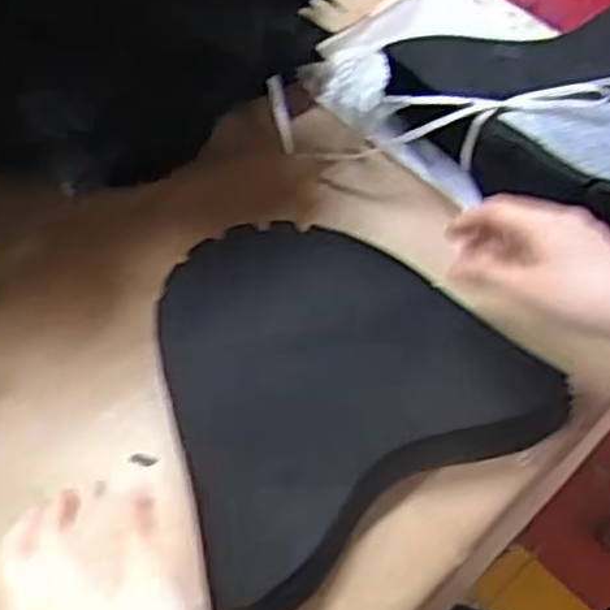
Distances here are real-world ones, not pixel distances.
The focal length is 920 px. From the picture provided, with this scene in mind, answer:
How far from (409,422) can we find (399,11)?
1.404ft

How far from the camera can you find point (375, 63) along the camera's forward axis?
77.2 cm

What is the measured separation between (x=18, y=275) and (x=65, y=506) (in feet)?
0.785

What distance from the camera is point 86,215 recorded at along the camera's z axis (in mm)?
683

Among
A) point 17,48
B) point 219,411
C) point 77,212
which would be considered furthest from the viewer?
point 77,212

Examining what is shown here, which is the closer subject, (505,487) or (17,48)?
(17,48)

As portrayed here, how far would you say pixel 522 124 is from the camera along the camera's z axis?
0.660m

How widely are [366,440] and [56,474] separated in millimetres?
189

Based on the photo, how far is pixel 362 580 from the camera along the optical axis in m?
0.543

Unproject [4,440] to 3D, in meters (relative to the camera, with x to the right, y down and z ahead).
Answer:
(-0.186, 0.084, 0.579)

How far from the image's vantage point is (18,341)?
0.626 m

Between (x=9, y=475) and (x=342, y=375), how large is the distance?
212 millimetres

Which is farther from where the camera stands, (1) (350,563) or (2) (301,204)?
(2) (301,204)

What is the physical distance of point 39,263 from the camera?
25.93 inches

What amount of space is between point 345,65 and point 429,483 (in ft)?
1.229

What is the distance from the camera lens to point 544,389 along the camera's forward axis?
580mm

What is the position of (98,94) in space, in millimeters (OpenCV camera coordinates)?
(-126, -128, 571)

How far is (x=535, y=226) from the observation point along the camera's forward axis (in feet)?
1.854

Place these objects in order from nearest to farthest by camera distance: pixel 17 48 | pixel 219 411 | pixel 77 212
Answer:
1. pixel 17 48
2. pixel 219 411
3. pixel 77 212

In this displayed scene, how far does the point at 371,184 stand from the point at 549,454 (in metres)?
0.255

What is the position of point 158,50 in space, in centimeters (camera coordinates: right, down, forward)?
(-9.1, -15.7, 57.8)

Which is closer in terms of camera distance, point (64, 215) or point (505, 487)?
point (505, 487)

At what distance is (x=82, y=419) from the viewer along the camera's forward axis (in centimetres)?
59.5
